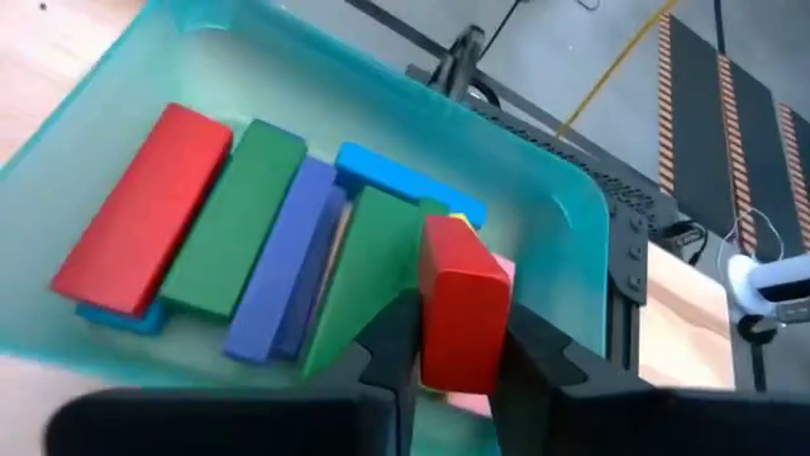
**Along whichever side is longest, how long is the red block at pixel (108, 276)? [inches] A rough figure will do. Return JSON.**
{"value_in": 3}

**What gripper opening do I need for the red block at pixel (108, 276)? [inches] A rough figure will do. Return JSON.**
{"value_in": 1}

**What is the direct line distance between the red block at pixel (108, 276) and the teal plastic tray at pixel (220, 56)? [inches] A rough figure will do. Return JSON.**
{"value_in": 4}

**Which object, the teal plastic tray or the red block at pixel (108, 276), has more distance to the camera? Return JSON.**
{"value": "teal plastic tray"}

